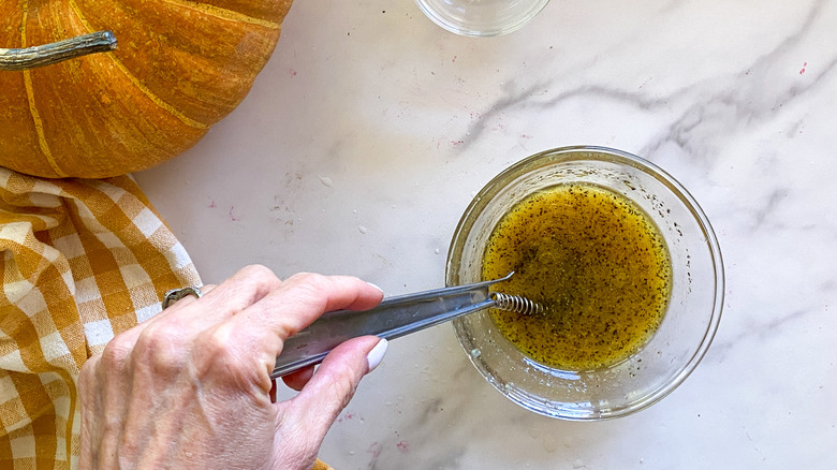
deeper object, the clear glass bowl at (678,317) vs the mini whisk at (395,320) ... the clear glass bowl
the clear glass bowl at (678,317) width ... 4.9 inches
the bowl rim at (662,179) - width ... 4.9 inches
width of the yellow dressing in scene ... 3.5 inches
